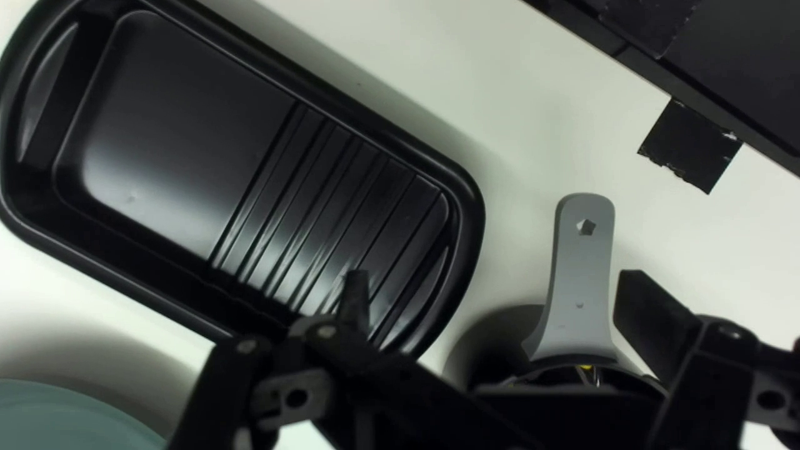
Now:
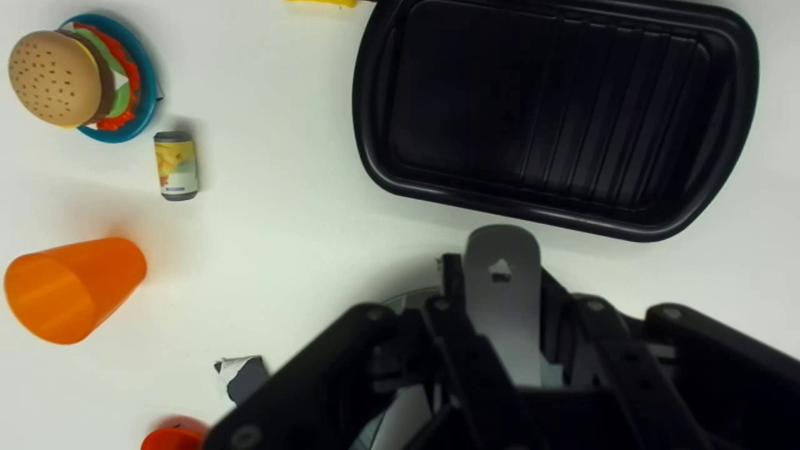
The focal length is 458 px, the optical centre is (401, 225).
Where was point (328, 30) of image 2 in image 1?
out of view
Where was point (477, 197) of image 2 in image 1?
[132, 279]
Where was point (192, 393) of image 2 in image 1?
out of view
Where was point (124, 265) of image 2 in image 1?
out of view
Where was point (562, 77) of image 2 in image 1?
[289, 171]
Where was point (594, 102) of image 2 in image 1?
[318, 212]
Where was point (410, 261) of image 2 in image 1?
[47, 326]
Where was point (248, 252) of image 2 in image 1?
out of view
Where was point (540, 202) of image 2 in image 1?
[215, 309]
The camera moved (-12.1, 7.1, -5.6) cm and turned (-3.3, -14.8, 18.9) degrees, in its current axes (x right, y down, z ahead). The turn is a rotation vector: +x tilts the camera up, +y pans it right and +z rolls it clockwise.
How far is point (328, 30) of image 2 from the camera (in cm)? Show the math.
Same point in image 1: out of view, so can't triangulate
Depth by eye ≈ 35.3 cm
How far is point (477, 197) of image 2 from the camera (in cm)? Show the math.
Same point in image 1: (132, 279)
Lens distortion: small
With the camera's turn undone = (132, 279) rotated by (3.3, 14.8, -18.9) degrees = (296, 306)
Disparity in x = 296 - 477 = -181 px
Pixels from centre = 296 - 401 = -105 px
Depth = (focal length × move right - pixels from centre × move ahead) / disparity = (458 × (-12.1) - (-105) × (-5.6)) / (-181) = (-5541.8 - 588) / (-181) = -6129.8 / (-181) = 33.9 cm
